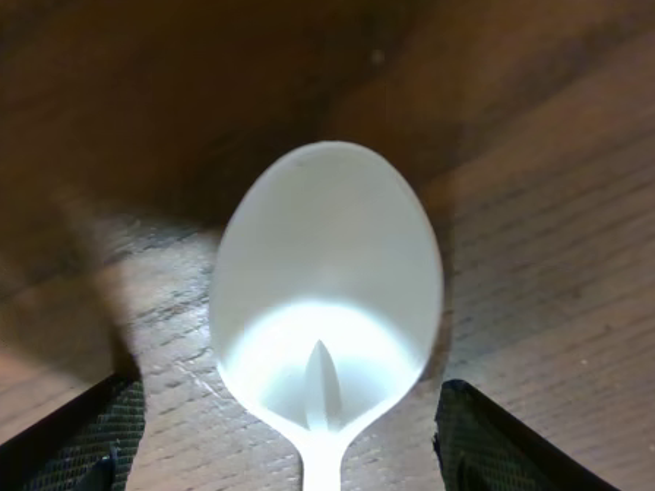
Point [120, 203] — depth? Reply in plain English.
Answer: Roughly 7.4 centimetres.
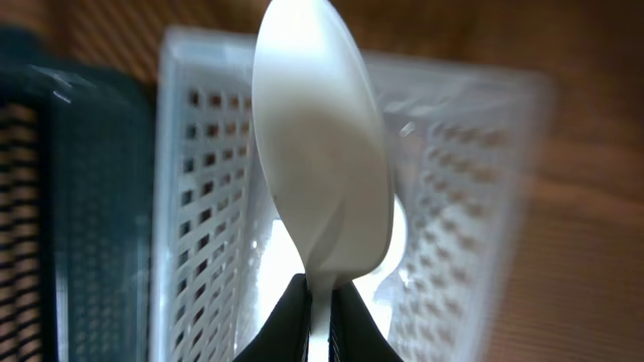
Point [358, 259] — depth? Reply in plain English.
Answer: Roughly 9.0 centimetres.
